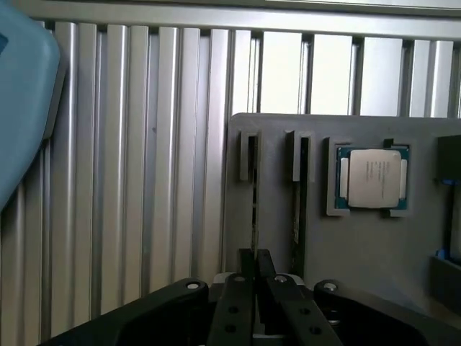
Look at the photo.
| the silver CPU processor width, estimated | 1.9 in. |
